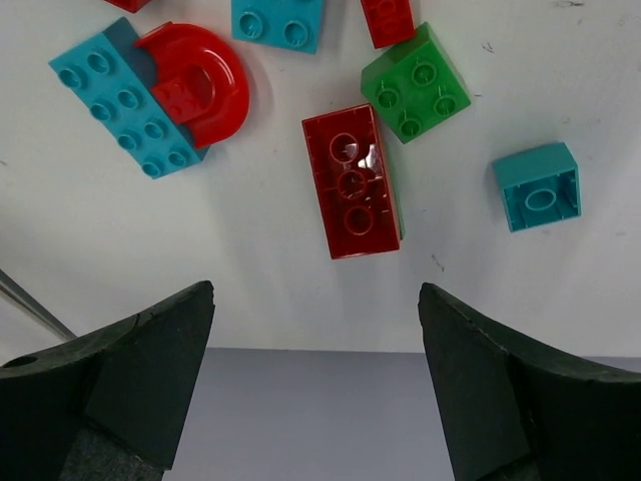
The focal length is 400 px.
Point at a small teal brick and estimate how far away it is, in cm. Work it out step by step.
Pixel: (538, 186)
Opposite edges: (530, 149), (550, 223)
Size in the image = sqrt((550 - 530)**2 + (223 - 149)**2) = 77 px
Actual size ~ 3.7 cm
Distance = focal length * actual size / size in the image = 400 * 3.7 / 77 = 19.2 cm
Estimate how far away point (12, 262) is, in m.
0.301
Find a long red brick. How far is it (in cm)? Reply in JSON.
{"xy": [351, 182], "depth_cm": 17.6}
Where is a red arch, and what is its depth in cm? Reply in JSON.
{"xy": [201, 84], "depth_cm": 16.5}
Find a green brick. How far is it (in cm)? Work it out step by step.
Pixel: (416, 82)
Opposite edges: (390, 49), (436, 125)
Size in the image = sqrt((436 - 390)**2 + (125 - 49)**2) = 89 px
Actual size ~ 3.5 cm
Distance = focal length * actual size / size in the image = 400 * 3.5 / 89 = 15.7 cm
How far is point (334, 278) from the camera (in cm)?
27.4
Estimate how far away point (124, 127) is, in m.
0.176
